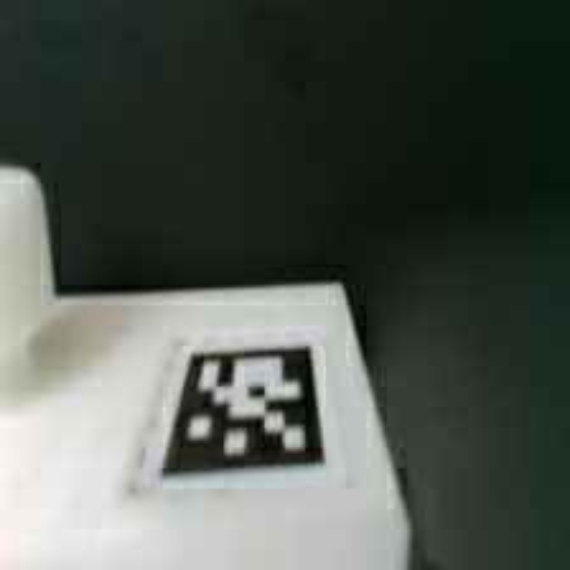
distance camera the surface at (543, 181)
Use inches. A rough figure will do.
3 inches from the camera.

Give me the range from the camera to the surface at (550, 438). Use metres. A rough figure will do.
It's 0.10 metres away.

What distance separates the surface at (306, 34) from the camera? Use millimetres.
Looks like 77 millimetres.

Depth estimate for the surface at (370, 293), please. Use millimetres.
That's 87 millimetres.

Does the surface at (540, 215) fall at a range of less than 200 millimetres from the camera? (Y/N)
Y

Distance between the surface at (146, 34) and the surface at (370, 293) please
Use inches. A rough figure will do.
Around 2 inches, point to point.

